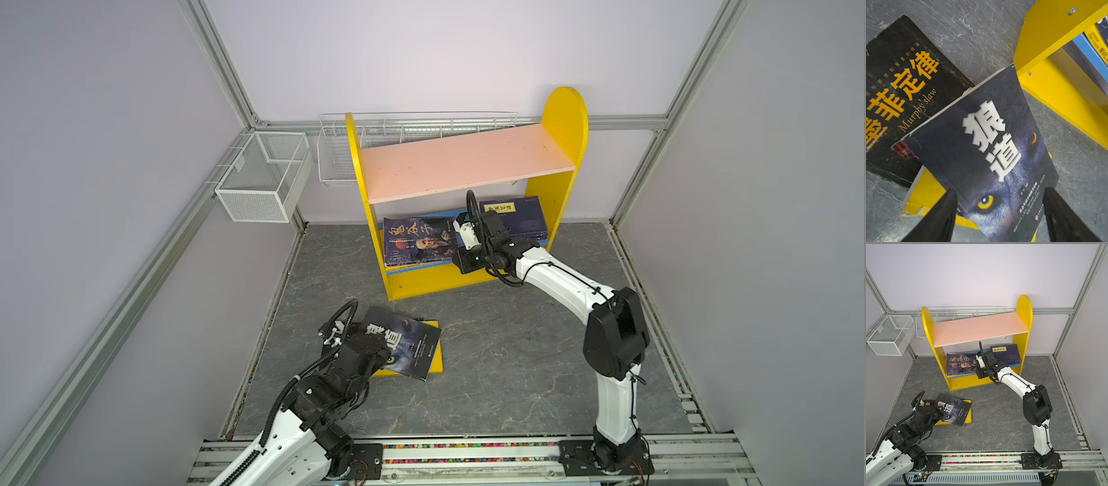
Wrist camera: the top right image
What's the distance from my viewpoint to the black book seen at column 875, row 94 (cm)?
15.0 cm

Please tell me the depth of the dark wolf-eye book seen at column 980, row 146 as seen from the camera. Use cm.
16.1 cm

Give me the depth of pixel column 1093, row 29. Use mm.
161 mm

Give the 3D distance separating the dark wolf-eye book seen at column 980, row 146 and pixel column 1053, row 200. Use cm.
9.7 cm

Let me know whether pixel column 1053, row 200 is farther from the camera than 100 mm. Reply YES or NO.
NO

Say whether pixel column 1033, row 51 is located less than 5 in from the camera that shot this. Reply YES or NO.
NO

